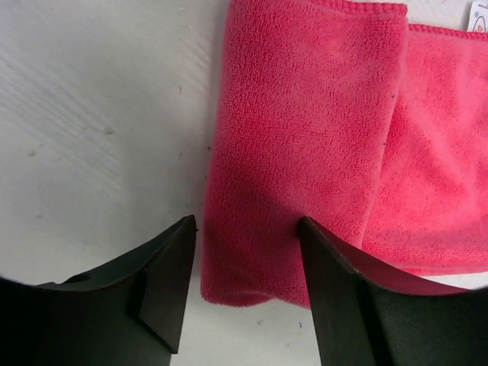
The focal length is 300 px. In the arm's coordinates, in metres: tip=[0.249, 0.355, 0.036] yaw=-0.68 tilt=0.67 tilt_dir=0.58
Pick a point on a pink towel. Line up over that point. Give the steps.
Pink towel: pixel (353, 121)
Going straight down, the gripper lands at: (247, 223)
Error right in the picture ~ 0.054 m
Error up in the picture ~ 0.050 m
Picture right, in the arm's axes = (cos(yaw), sin(yaw)) = (cos(-0.68), sin(-0.68)) = (0.778, -0.629)
Picture up, in the arm's axes = (-sin(yaw), cos(yaw)) = (0.629, 0.778)
Move = error right * picture right + error up * picture up = 0.054 * (0.778, -0.629) + 0.050 * (0.629, 0.778) = (0.073, 0.005) m
Goal = tip + move = (0.249, 0.355) + (0.073, 0.005) = (0.322, 0.360) m
Length of the move = sqrt(0.073**2 + 0.005**2) = 0.073 m
Lined up before the move (within 0.02 m)? 0.073 >= 0.02, so no
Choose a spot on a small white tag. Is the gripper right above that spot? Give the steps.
Small white tag: pixel (475, 24)
Going straight down, the gripper lands at: (247, 223)
Error right in the picture ~ 0.142 m
Error up in the picture ~ 0.103 m
Picture right, in the arm's axes = (cos(yaw), sin(yaw)) = (cos(-0.68), sin(-0.68)) = (0.778, -0.629)
Picture up, in the arm's axes = (-sin(yaw), cos(yaw)) = (0.629, 0.778)
Move = error right * picture right + error up * picture up = 0.142 * (0.778, -0.629) + 0.103 * (0.629, 0.778) = (0.175, -0.009) m
Goal = tip + move = (0.249, 0.355) + (0.175, -0.009) = (0.424, 0.346) m
Length of the move = sqrt(0.175**2 + (-0.009)**2) = 0.175 m
Lined up (within 0.02 m)? 0.175 >= 0.02, so no
